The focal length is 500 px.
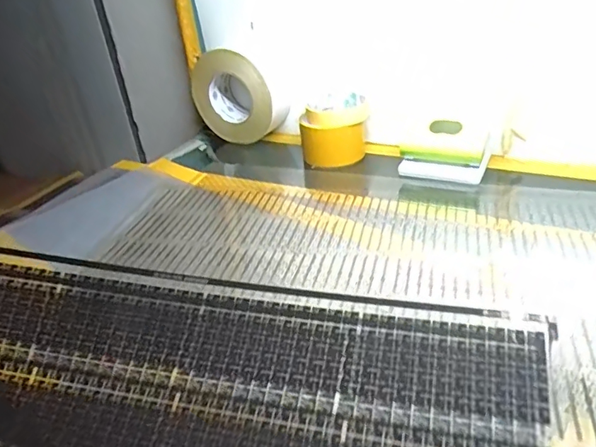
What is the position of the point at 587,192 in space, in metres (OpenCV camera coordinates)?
(0.319, -0.034, 0.547)

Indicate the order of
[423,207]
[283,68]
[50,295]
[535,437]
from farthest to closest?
[283,68] → [423,207] → [50,295] → [535,437]

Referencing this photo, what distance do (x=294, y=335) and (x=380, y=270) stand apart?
0.578 feet

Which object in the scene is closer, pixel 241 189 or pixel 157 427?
pixel 157 427

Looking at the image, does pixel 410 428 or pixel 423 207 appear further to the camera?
pixel 423 207

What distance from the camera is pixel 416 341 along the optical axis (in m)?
0.28

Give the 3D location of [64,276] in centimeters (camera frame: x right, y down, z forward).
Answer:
(-16.0, 3.6, 34.0)

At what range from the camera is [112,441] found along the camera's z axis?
290 millimetres

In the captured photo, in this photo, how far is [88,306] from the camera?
1.091 ft

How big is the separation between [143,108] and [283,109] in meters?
0.40

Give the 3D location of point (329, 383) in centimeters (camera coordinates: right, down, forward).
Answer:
(1.8, 9.0, 28.0)

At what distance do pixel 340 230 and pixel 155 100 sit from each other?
66.5 cm

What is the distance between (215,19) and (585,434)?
69.4 centimetres

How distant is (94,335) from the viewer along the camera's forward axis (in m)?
0.33

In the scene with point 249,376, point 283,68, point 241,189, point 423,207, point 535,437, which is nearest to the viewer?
point 535,437

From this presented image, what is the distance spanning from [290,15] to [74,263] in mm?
548

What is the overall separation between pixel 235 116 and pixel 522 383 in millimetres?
628

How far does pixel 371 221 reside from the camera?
1.730ft

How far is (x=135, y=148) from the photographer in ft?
3.54

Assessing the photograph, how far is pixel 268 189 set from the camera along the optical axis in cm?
61.9

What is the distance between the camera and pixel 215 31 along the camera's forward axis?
75.6 centimetres

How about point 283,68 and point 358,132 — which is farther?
point 283,68

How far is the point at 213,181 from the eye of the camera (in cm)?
66.2
